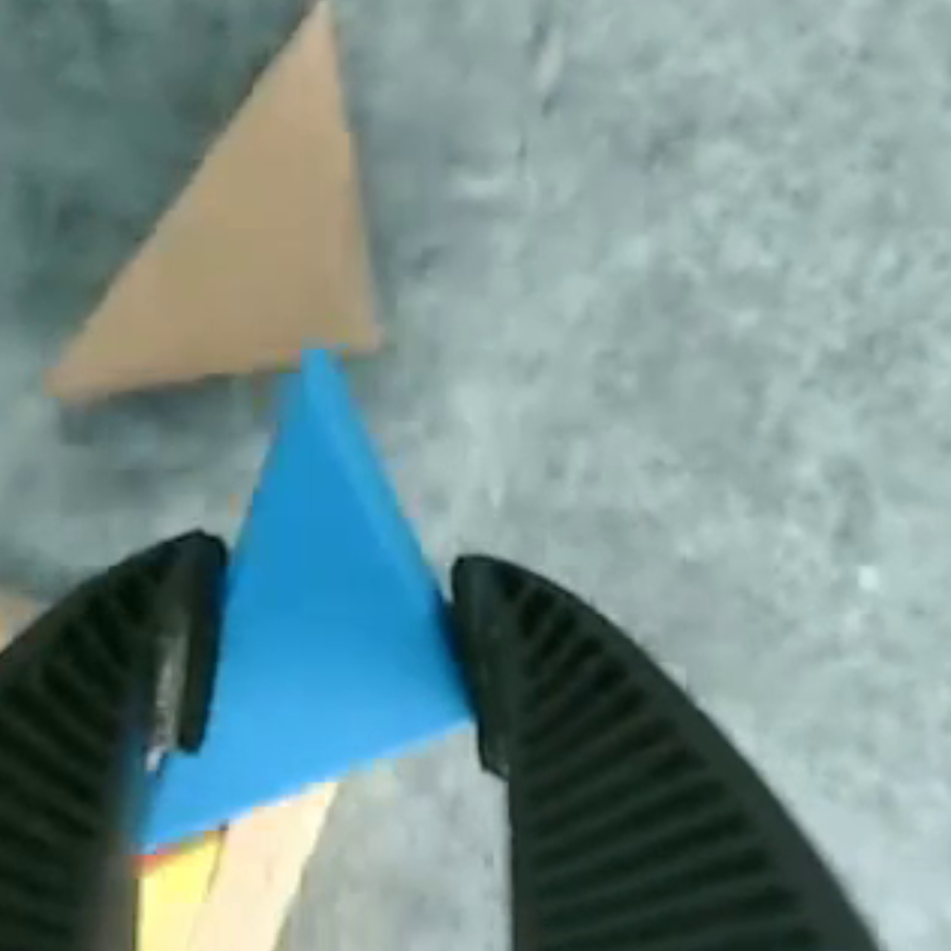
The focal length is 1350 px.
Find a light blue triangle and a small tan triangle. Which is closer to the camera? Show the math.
Light blue triangle: pixel (338, 678), depth ≈ 11.6 cm
Small tan triangle: pixel (251, 272), depth ≈ 13.8 cm
Comparison: 11.6 < 13.8
Closer to the camera: light blue triangle
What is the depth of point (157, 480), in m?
0.146
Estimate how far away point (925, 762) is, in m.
0.152
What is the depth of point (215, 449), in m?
0.145
